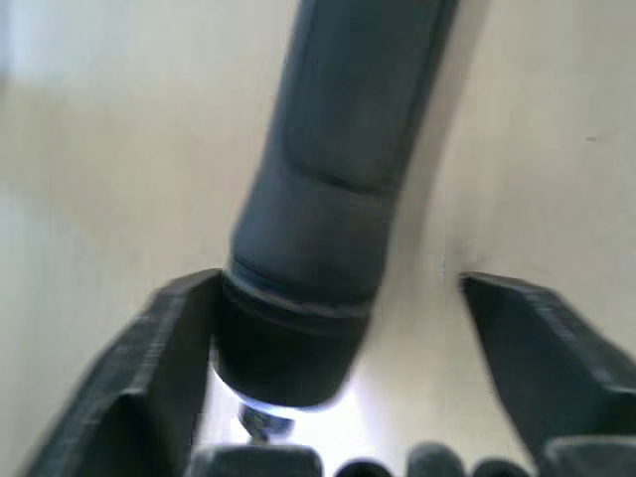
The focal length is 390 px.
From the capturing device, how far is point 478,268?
9.6 centimetres

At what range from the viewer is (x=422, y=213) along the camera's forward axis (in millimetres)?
99

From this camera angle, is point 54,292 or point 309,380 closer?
point 309,380

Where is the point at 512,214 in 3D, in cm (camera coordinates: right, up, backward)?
(4.6, 0.4, -9.3)

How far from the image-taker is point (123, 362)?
61mm

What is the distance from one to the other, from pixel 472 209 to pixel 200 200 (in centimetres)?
8.0

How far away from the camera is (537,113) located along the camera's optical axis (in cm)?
8.9

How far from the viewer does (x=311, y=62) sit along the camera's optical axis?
7.8cm

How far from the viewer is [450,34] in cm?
8.9

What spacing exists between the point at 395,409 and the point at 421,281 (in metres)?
0.033

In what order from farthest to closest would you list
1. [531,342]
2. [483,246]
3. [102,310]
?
[102,310] > [483,246] > [531,342]

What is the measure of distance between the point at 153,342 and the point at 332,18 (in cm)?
6.8

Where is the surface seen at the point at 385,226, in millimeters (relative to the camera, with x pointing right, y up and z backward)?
(15, 2, -91)

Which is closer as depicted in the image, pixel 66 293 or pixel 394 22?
pixel 394 22

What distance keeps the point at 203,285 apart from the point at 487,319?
0.065 metres

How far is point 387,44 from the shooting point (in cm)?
7.8

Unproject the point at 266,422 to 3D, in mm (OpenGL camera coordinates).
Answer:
(-14, -51, -104)

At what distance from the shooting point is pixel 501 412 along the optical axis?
0.297ft

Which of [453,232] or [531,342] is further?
[453,232]

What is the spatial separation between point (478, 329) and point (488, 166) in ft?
0.128

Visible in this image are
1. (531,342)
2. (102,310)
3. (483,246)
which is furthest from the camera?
(102,310)

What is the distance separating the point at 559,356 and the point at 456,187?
44mm

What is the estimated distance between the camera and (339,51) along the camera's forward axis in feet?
0.251
